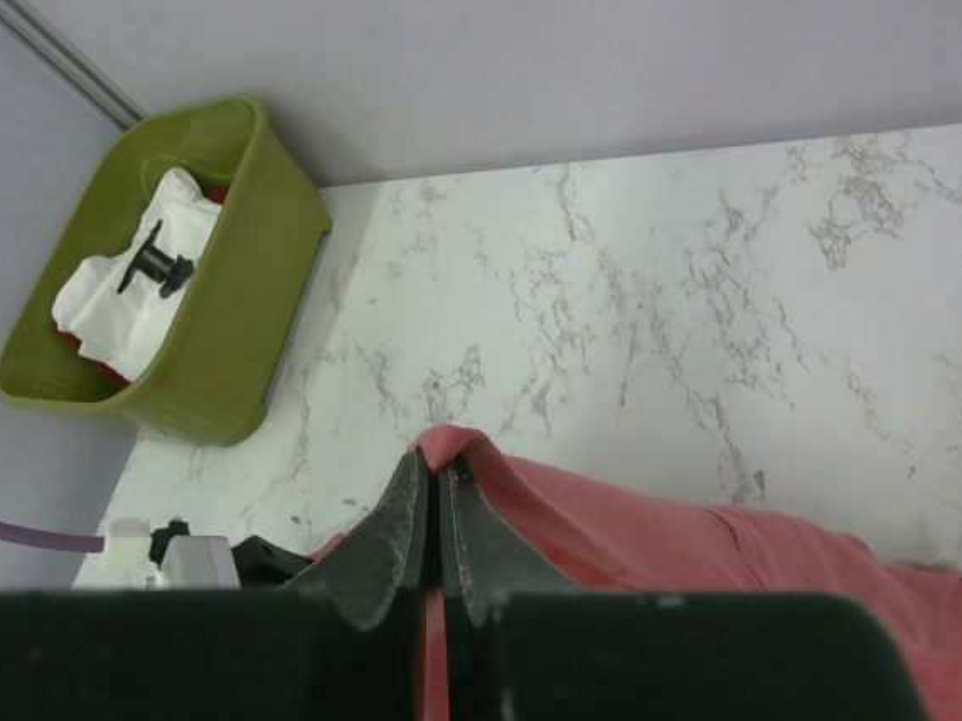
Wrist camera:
I'm wondering whether the green bin is less wide than 50 cm.
(A) No
(B) Yes
Answer:
(B)
what is distance between the cloth @ (122, 329) and the green bin @ (201, 393)
(A) 22 cm
(B) 34 cm
(C) 54 cm
Answer:
(A)
How far away from the viewer does the green bin sit?
(A) 64 cm
(B) 38 cm
(C) 22 cm
Answer:
(A)
